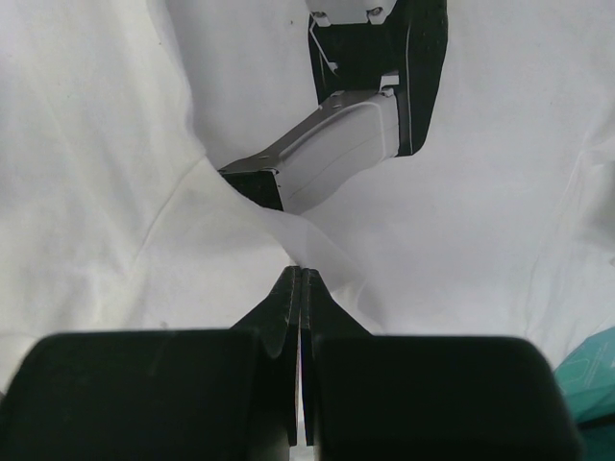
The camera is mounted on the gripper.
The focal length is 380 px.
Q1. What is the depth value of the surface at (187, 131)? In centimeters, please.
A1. 15.6 cm

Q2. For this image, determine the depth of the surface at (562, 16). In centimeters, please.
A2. 17.5 cm

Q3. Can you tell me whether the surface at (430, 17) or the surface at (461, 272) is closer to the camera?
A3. the surface at (430, 17)

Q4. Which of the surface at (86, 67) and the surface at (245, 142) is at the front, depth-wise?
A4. the surface at (86, 67)

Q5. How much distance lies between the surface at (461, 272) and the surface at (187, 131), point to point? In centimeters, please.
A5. 17.7 cm

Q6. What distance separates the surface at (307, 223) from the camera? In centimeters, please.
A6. 19.0 cm

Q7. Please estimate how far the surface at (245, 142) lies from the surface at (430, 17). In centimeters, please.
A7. 9.6 cm

